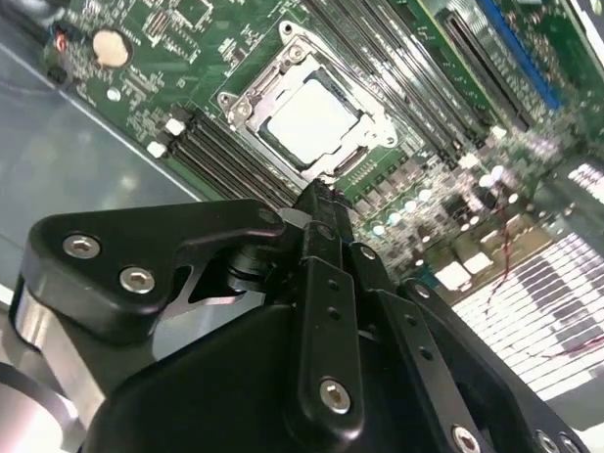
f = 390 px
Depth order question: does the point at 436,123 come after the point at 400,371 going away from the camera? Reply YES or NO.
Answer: YES
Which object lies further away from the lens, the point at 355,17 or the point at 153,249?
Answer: The point at 355,17
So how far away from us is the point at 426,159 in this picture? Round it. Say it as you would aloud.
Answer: Twenty-six centimetres
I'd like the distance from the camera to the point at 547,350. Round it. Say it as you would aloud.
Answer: Twenty-two centimetres
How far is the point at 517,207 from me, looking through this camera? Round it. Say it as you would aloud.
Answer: Twenty-eight centimetres
